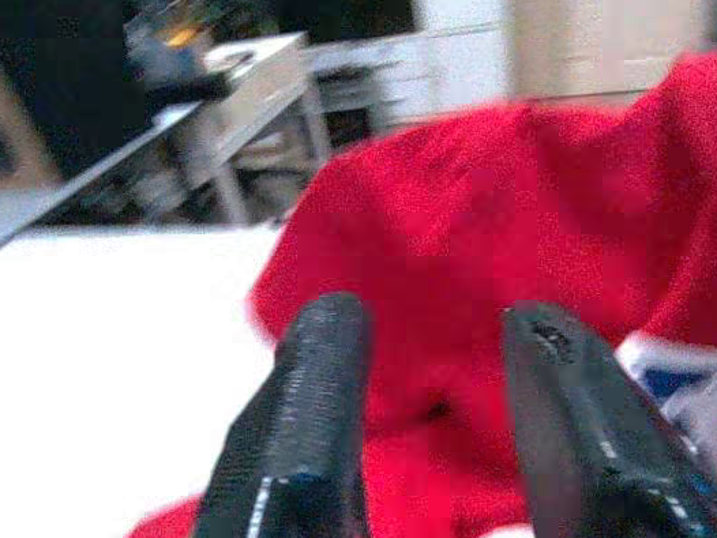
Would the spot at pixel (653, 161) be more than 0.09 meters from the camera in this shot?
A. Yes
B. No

A. Yes

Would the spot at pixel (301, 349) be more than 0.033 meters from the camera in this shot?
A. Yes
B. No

A. Yes

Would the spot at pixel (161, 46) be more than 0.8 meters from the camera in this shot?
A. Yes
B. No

A. Yes

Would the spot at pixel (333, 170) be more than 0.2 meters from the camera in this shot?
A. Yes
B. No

A. Yes

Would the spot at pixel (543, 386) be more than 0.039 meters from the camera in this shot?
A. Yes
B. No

A. Yes

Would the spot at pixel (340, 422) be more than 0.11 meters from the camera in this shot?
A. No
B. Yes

A. No

